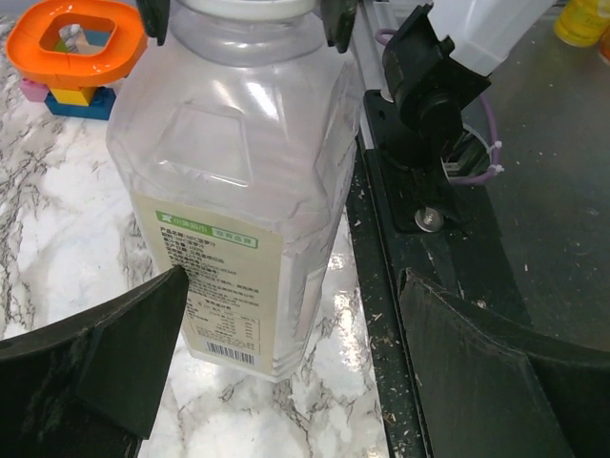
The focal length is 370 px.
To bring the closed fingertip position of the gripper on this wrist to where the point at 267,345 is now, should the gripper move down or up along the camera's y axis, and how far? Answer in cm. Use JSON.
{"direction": "down", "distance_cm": 3.4}

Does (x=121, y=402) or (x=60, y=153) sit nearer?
(x=121, y=402)

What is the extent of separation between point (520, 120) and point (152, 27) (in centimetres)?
50.5

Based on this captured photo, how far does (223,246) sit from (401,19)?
22.24 inches

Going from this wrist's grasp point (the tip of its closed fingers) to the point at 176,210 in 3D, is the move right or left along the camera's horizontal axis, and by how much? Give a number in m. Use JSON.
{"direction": "left", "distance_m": 0.034}

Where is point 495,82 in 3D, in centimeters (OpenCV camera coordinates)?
(25.6, -20.6, 50.5)

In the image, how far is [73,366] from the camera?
0.260 ft

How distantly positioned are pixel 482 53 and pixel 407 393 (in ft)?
0.925

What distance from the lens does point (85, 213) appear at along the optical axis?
1.180 feet

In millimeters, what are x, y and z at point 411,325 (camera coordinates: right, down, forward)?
(37, 33, 132)

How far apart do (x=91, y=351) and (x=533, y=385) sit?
9.1 centimetres

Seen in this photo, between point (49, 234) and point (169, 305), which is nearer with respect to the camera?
point (169, 305)

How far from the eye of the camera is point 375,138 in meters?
0.433

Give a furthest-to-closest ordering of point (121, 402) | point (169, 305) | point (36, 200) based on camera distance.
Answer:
point (36, 200) > point (169, 305) > point (121, 402)

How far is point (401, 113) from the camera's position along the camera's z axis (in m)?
0.322

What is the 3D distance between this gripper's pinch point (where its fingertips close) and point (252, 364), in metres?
0.071

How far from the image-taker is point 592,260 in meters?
0.388

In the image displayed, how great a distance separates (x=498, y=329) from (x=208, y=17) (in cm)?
10.2

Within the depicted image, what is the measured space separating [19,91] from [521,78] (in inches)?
25.06

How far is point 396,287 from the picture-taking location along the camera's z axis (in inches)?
14.18

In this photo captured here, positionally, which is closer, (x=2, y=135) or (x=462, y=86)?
(x=462, y=86)

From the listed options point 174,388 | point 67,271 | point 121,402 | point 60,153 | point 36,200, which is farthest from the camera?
point 60,153

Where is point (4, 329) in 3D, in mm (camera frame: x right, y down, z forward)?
(-249, 79, 304)

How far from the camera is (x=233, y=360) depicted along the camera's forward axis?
0.197 meters

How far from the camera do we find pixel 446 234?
1.262 ft

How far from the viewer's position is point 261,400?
29.8 centimetres

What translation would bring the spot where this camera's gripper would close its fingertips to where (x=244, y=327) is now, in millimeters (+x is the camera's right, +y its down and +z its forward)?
(-22, 23, 17)
